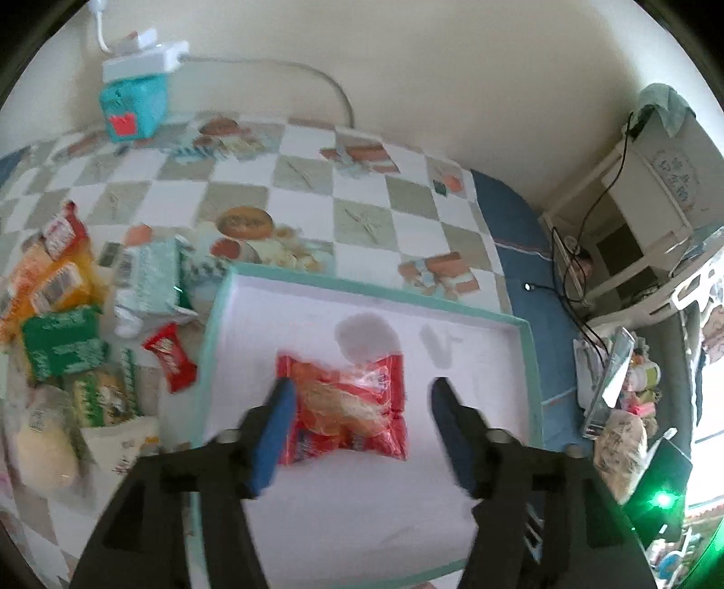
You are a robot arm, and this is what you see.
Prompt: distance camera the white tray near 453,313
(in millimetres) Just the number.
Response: 244

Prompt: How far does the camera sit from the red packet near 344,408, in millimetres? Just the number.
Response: 155

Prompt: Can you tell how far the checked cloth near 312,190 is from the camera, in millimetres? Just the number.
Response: 267

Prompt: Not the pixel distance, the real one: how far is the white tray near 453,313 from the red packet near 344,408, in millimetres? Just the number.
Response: 140

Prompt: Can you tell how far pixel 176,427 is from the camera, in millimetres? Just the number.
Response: 147

